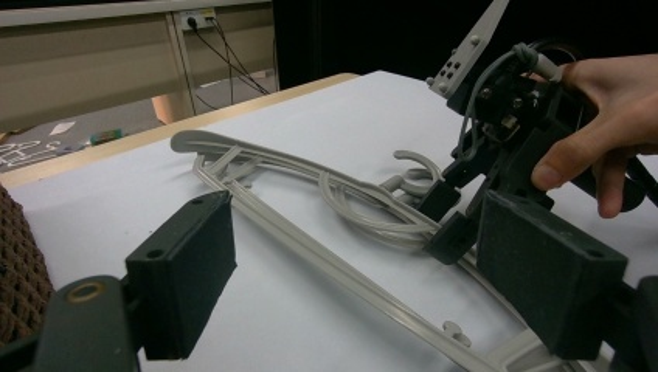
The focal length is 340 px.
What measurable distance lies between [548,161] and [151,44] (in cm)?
154.7

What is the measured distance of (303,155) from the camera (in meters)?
0.400

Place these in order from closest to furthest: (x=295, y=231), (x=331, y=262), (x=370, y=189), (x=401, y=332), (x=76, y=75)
(x=401, y=332) → (x=331, y=262) → (x=295, y=231) → (x=370, y=189) → (x=76, y=75)

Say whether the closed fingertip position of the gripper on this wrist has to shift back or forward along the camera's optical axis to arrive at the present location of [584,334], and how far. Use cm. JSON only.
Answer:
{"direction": "back", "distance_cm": 4.5}

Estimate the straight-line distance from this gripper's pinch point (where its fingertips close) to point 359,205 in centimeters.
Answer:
20.7

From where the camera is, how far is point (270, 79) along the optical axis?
1.831m

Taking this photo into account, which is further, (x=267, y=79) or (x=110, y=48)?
(x=267, y=79)

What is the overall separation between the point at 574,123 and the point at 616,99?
0.95 inches

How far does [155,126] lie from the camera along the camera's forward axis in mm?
1842

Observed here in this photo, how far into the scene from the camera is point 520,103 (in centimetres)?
20.8

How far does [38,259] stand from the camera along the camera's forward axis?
242 mm

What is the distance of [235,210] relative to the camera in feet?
1.036

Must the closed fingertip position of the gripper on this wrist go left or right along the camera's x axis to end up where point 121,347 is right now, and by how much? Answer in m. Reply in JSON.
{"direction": "left", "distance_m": 0.041}

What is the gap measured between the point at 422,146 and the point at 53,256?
1.263 ft

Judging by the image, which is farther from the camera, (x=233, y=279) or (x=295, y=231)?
(x=295, y=231)

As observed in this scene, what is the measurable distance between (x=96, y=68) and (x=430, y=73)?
48.43 inches

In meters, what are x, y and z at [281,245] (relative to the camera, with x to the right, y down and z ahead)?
(-0.037, 0.050, 0.275)

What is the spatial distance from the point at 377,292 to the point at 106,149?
16.86 inches

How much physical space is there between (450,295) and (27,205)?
15.31 inches

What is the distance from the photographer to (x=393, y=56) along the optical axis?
3.927ft

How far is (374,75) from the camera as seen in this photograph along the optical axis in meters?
0.668

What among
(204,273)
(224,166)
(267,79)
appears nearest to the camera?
(204,273)

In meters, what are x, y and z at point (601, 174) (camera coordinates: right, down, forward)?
(0.184, -0.007, 0.223)

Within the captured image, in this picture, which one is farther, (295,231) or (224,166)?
(224,166)

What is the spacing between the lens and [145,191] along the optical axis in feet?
1.114

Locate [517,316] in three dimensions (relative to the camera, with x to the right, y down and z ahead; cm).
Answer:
(12.4, 8.6, 21.7)

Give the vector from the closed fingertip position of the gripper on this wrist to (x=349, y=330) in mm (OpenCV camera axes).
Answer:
(4, 86, 99)
